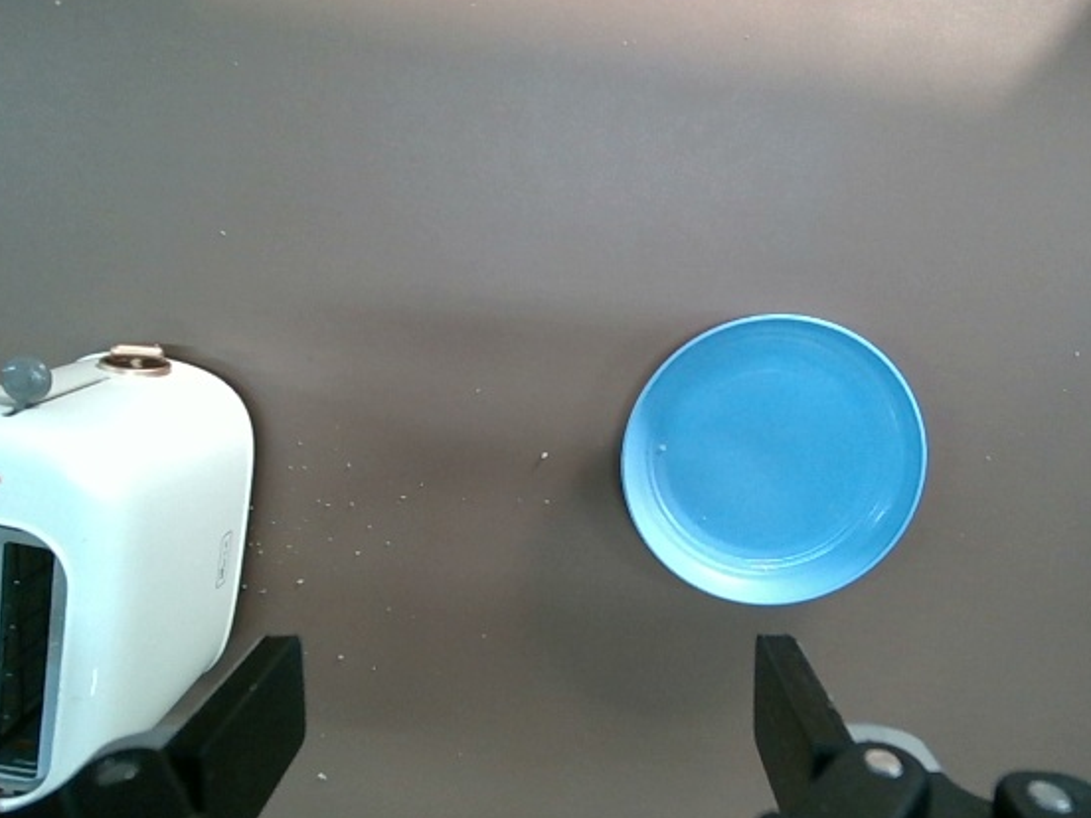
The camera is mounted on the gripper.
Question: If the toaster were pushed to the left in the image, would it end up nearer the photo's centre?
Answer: No

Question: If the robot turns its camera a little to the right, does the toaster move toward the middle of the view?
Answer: No

